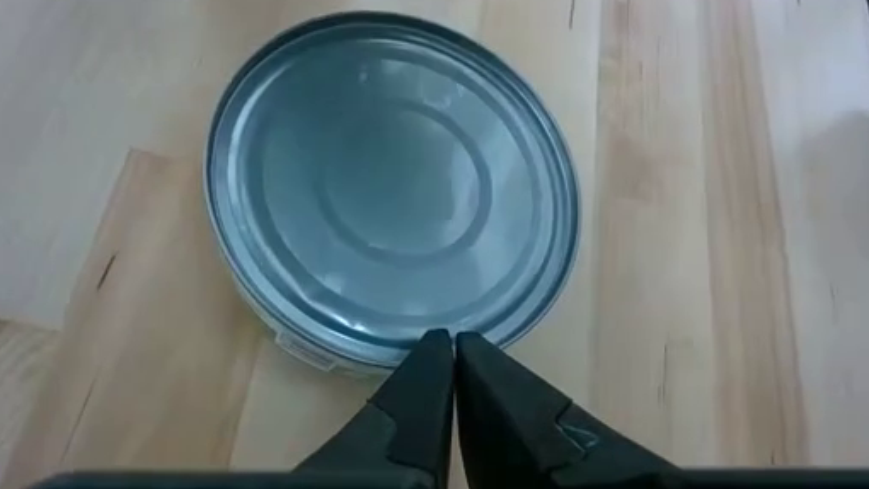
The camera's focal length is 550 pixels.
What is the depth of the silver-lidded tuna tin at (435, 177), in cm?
12.0
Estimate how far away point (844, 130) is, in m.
0.216
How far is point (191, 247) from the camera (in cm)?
13.3
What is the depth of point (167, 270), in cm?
13.0
